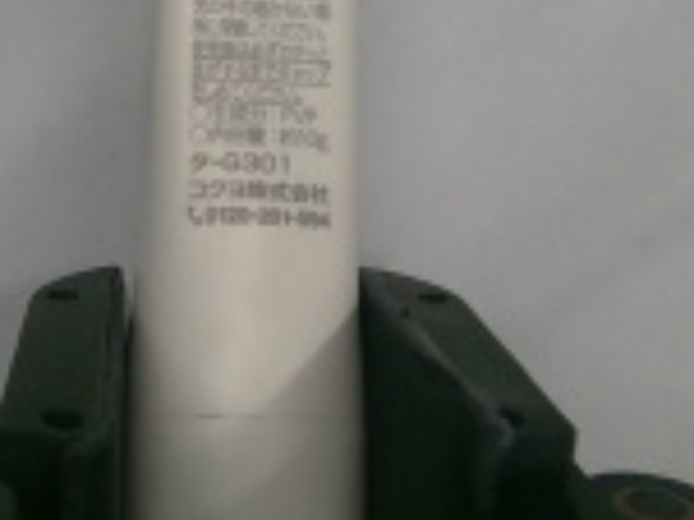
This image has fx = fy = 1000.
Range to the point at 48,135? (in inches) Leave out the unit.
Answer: 4.4
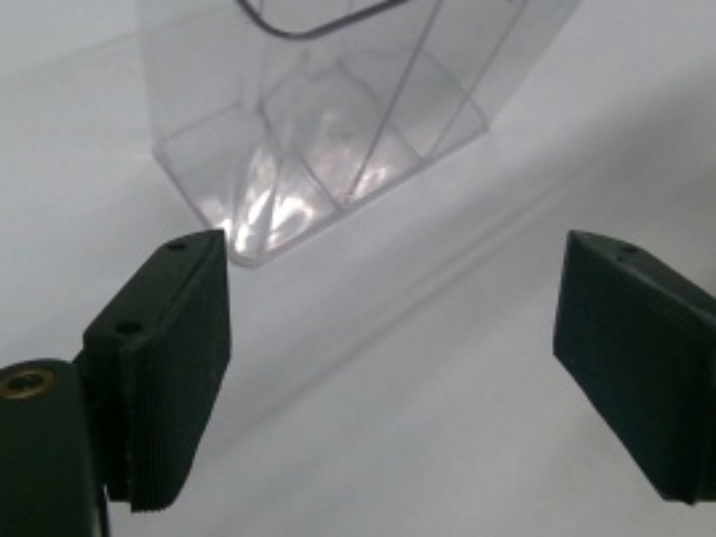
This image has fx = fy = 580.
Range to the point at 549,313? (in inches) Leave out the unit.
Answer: 8.4
